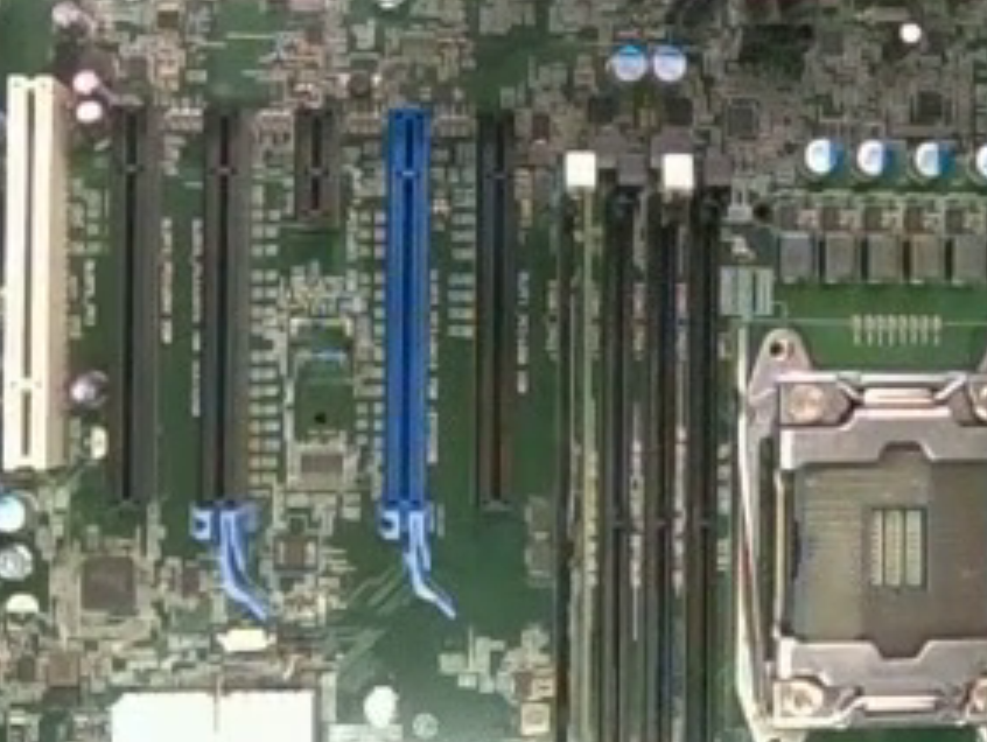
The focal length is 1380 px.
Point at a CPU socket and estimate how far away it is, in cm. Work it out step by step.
Location: (897, 540)
Edge pixels: (903, 372), (903, 722)
Apparent size = 722 - 372 = 350 px
True size: about 8.3 cm
Depth = focal length * true size / apparent size = 1380 * 8.3 / 350 = 32.7 cm
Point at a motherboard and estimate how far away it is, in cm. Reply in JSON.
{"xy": [516, 386], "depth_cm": 32.3}
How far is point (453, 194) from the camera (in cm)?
32.2
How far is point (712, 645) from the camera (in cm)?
32.5
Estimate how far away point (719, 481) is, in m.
0.33
